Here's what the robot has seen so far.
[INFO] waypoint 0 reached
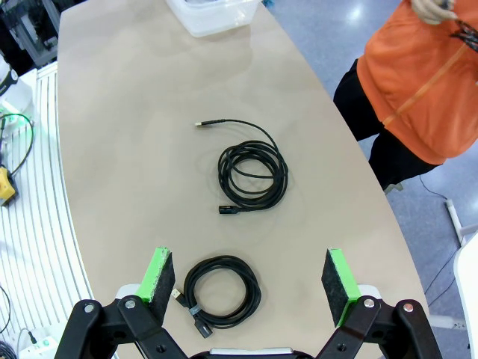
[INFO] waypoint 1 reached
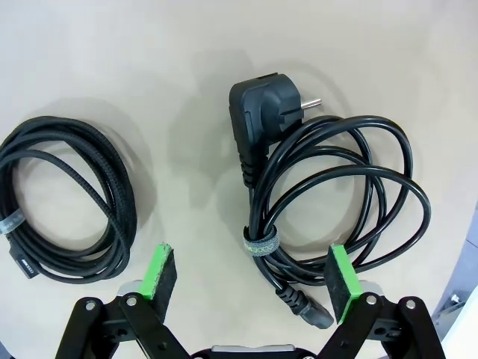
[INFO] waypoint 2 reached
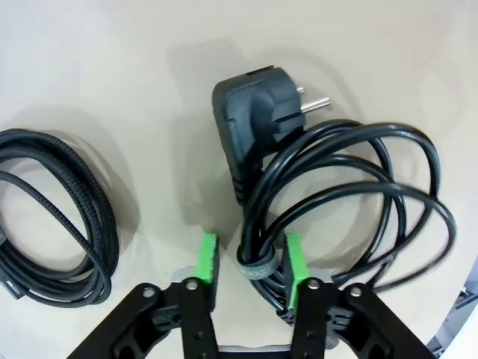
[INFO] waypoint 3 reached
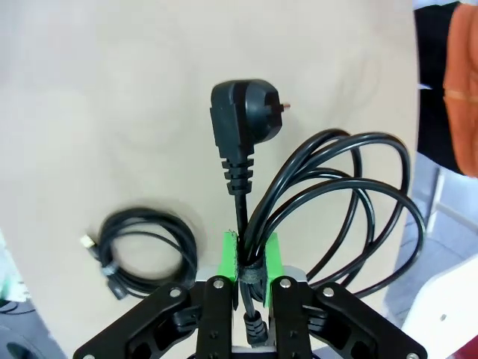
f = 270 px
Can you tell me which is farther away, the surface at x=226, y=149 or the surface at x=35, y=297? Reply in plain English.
The surface at x=35, y=297 sits farther back.
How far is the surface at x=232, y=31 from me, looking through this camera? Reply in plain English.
Looks like 25.0 cm.
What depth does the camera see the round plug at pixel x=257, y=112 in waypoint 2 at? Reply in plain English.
Its depth is about 10.2 cm.
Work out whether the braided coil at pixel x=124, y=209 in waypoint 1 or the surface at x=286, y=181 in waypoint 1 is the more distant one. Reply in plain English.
The surface at x=286, y=181 in waypoint 1 is more distant.
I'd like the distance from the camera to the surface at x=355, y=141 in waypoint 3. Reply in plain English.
12.7 cm from the camera.
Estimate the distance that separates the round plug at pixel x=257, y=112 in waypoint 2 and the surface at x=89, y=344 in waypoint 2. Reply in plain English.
Somewhere around 10.4 cm.
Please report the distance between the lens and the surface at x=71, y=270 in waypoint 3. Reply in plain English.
I'd say 30.0 cm.
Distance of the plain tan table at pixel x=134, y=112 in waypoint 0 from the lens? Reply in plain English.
The camera is 52.0 cm from the plain tan table at pixel x=134, y=112 in waypoint 0.
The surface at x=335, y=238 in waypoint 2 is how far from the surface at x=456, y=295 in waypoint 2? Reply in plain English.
22.0 cm or so.
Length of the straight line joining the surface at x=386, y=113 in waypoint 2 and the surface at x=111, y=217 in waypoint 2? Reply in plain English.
I get 16.4 cm.
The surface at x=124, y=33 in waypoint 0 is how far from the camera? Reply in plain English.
Close to 58.9 cm.
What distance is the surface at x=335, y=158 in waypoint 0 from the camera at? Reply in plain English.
That's 53.0 cm.
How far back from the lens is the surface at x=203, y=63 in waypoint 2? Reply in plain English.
It's about 12.0 cm away.
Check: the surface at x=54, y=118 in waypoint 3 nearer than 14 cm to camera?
no
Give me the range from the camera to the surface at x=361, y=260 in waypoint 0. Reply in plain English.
The depth is 47.0 cm.
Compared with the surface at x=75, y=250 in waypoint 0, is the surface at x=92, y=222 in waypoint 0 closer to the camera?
yes
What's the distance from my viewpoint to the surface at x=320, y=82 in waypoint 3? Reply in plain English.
Somewhere near 28.3 cm.
